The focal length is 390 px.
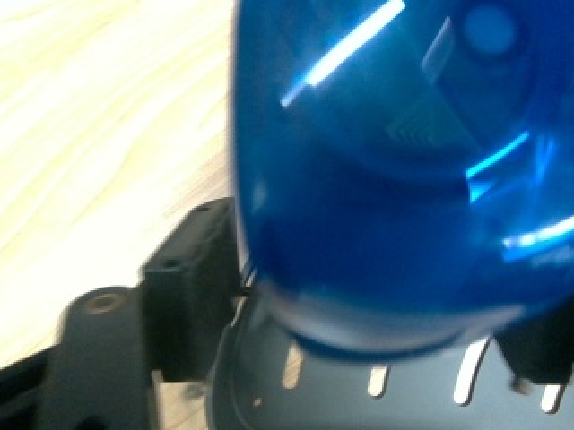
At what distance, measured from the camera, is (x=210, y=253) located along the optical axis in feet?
0.260

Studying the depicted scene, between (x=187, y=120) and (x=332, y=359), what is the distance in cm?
14.5

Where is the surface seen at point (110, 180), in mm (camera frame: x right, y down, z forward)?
(-92, -18, 212)

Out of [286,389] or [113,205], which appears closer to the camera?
[286,389]

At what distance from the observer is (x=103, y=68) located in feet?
0.738

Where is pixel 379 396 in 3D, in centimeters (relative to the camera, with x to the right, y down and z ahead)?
(4.4, 8.6, 18.0)

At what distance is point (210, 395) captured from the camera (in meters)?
0.185

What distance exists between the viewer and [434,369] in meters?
0.180

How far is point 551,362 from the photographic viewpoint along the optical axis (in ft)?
0.241

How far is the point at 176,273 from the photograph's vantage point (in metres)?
0.071

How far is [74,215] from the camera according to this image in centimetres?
20.9

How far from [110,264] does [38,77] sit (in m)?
0.115

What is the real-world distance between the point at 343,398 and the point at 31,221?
181mm

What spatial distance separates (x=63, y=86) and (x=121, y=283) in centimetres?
11.6

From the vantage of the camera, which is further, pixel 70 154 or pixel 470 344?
pixel 70 154

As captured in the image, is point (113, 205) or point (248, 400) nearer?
point (248, 400)

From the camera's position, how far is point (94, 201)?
0.210 metres
